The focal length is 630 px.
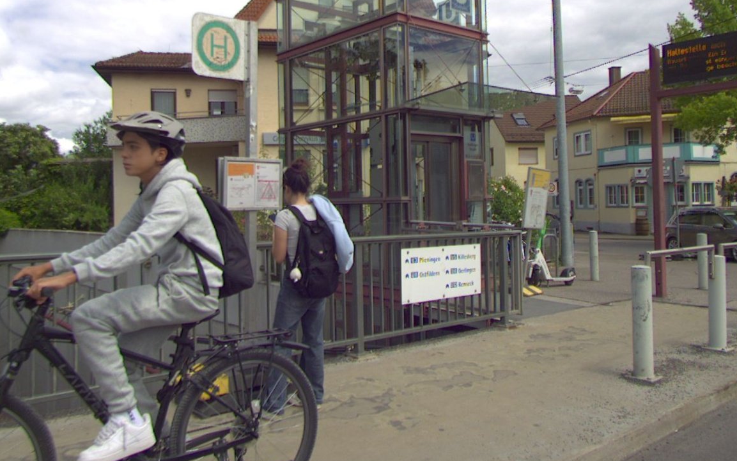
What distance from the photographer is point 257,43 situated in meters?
4.27

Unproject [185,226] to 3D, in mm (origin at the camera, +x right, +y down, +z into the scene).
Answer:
(-704, -16, 2406)

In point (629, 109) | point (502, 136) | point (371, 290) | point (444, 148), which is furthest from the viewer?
point (502, 136)

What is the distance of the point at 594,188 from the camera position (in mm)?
41448

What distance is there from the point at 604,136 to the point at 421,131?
1342 inches

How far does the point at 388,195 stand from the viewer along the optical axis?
8.66 metres

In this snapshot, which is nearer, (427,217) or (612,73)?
(427,217)

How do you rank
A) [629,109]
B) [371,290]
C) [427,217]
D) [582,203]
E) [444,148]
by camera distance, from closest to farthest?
[427,217], [371,290], [444,148], [629,109], [582,203]

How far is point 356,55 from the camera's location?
1052cm

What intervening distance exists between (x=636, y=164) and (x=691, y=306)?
31.0 metres

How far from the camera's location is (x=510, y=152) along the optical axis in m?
52.5

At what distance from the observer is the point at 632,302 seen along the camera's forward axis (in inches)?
333

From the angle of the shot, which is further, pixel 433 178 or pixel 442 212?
pixel 442 212

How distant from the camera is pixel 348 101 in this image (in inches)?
367

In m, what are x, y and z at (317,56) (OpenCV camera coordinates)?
(-0.90, -2.93, 10.93)

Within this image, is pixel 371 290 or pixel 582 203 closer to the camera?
pixel 371 290

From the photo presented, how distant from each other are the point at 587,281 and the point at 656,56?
361 centimetres

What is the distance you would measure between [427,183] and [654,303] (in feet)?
10.6

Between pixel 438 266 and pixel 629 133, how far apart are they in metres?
36.7

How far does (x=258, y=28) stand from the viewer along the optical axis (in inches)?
168

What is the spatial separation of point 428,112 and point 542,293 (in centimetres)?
291

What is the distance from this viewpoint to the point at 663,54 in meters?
9.34

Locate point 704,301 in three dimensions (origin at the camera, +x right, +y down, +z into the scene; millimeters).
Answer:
(4438, 888, 8800)
